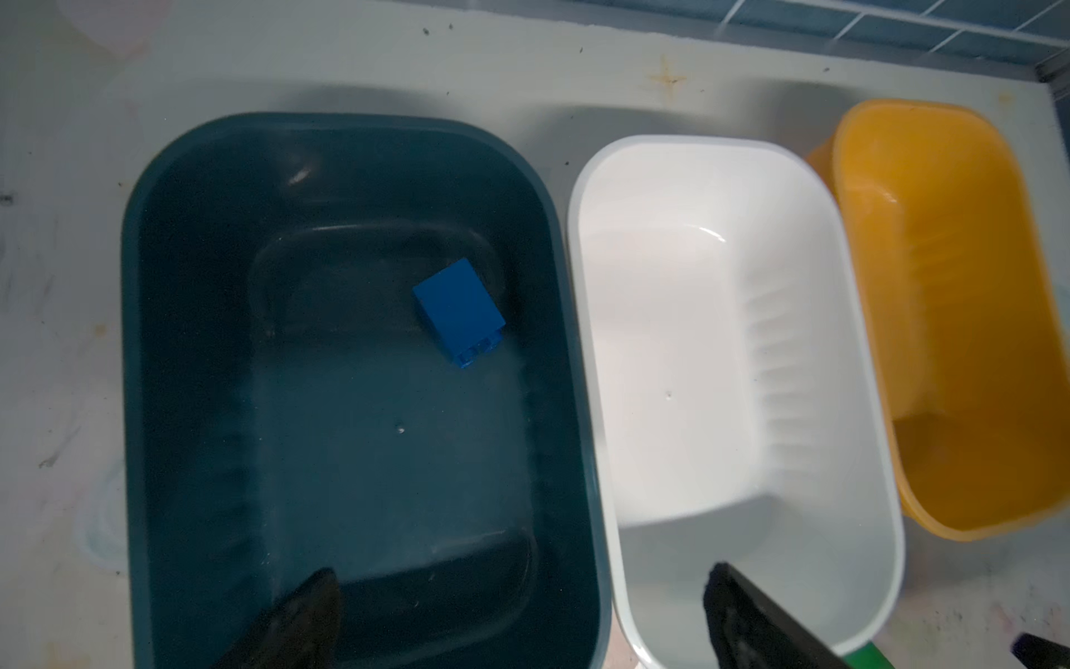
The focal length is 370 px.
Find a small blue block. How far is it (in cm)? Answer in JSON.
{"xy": [455, 300], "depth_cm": 18.7}
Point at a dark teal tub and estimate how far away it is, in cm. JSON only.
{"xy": [317, 447], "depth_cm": 19.4}
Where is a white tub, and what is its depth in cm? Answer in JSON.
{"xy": [741, 442], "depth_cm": 24.8}
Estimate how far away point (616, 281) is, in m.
0.238
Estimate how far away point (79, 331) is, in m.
0.181
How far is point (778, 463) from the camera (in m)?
0.244
